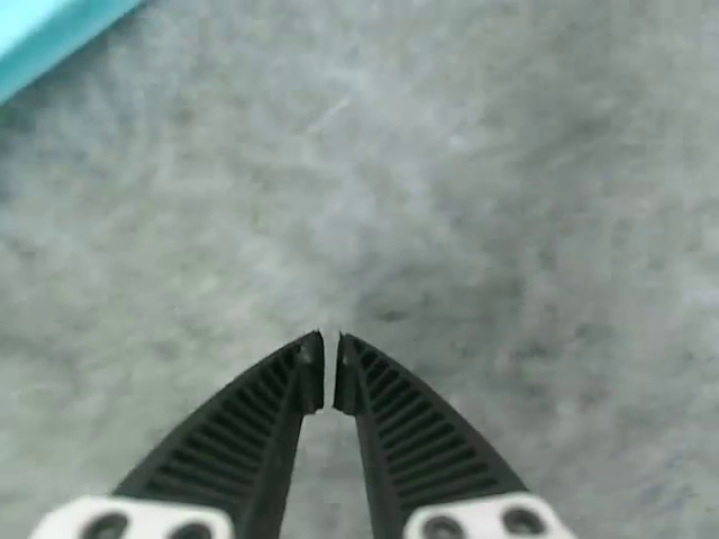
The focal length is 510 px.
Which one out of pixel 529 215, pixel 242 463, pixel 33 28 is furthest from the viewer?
pixel 529 215

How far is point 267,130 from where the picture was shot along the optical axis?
0.149m

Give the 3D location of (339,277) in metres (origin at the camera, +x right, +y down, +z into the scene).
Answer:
(-0.009, 0.002, 0.155)

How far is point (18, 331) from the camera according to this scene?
0.140m

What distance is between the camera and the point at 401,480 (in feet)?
0.281

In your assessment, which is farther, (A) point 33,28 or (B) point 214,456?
(A) point 33,28

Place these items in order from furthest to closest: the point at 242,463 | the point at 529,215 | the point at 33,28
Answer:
the point at 529,215 > the point at 33,28 > the point at 242,463

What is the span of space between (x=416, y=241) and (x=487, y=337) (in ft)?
0.127

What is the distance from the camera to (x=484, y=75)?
160 millimetres

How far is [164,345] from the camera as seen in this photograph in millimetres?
147

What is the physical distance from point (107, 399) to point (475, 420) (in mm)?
111

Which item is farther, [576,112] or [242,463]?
[576,112]

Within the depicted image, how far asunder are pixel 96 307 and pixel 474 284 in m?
0.112

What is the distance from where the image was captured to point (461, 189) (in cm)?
16.0

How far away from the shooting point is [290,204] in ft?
0.496

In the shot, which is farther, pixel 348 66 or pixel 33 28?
pixel 348 66

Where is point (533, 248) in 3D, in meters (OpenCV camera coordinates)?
(0.053, -0.007, 0.165)

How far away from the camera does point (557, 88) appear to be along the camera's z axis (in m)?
0.164

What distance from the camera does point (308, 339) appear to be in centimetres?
12.8

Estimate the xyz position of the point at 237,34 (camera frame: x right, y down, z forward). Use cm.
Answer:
(-3.8, -6.8, 14.7)

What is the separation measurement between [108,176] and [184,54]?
0.041 m

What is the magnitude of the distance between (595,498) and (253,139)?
0.533 ft

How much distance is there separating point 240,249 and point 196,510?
0.087 meters
